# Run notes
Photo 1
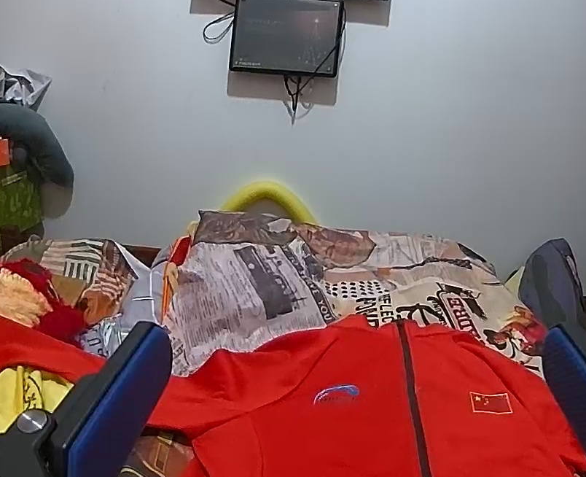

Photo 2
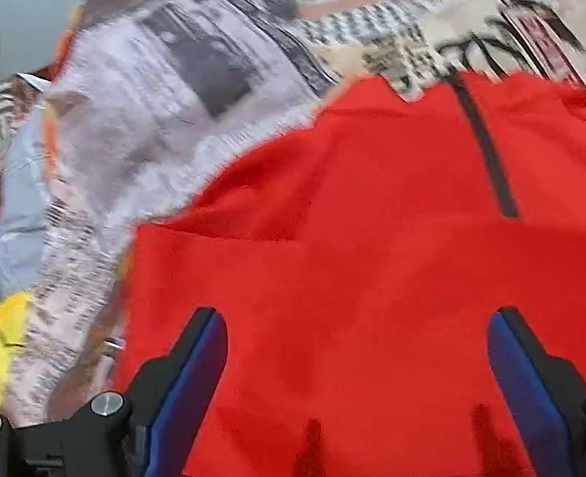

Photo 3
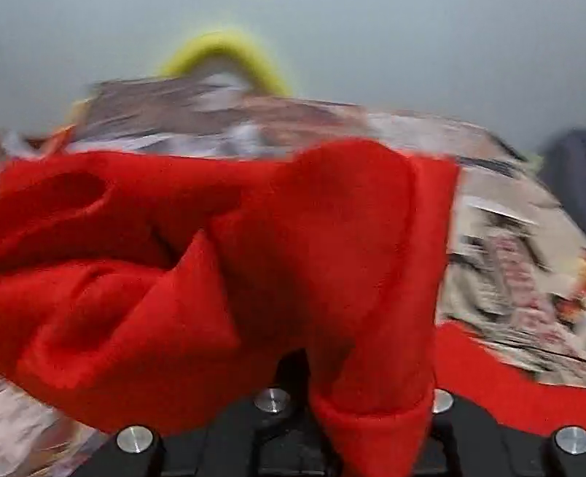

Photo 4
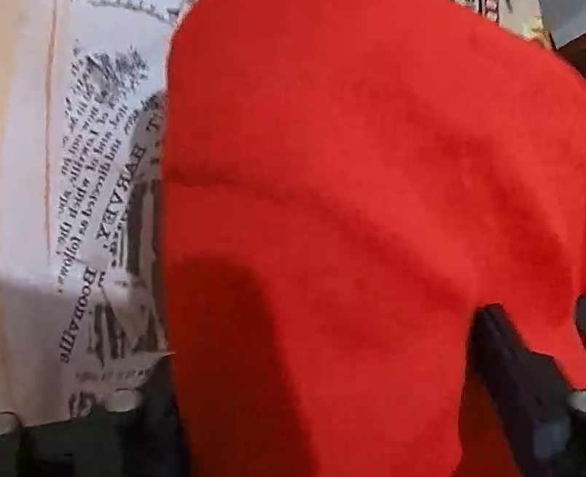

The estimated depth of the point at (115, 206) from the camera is 150 millimeters.
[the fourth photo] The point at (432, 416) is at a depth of 99 millimeters.
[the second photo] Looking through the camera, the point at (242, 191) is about 359 millimeters away.
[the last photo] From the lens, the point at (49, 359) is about 132 millimeters away.
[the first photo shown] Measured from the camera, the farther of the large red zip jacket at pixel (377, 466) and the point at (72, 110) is the point at (72, 110).
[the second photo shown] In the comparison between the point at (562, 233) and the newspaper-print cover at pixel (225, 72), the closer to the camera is the point at (562, 233).
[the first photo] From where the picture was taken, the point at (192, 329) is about 781 millimeters away.
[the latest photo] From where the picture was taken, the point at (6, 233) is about 138 millimeters away.
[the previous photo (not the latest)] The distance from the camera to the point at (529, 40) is 1204 millimeters.
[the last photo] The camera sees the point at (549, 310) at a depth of 128 millimeters.
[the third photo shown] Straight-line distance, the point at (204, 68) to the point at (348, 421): 1335 millimeters.
